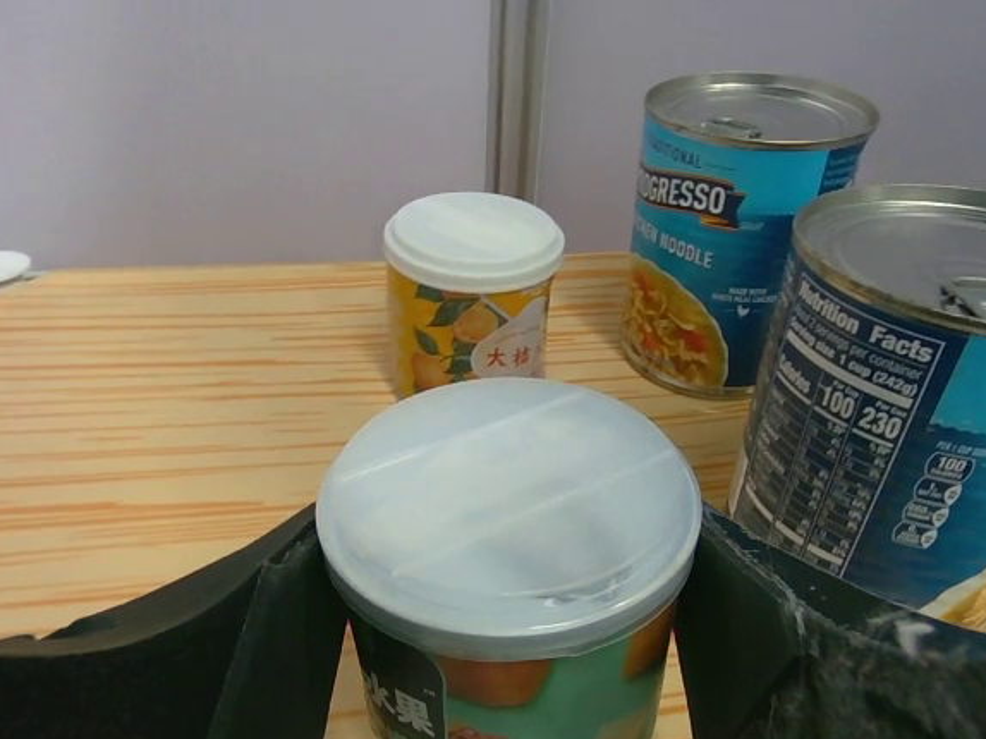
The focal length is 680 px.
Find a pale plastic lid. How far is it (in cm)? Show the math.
Location: (505, 519)
Opposite edges: (316, 519), (699, 519)
Size in pixels = 699 − 316 = 383 px
Real size ≈ 6.2 cm
Depth = focal length × real size ÷ size in pixels = 680 × 6.2 ÷ 383 = 11.0 cm
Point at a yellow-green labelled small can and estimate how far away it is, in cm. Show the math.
Location: (471, 256)
Opposite edges: (388, 297), (549, 287)
Size in pixels = √((549 − 388)² + (297 − 287)²) = 161 px
Real size ≈ 5.9 cm
Depth = focal length × real size ÷ size in pixels = 680 × 5.9 ÷ 161 = 24.9 cm
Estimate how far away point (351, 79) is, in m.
0.433
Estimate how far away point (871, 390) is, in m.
0.150
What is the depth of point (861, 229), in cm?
17.3
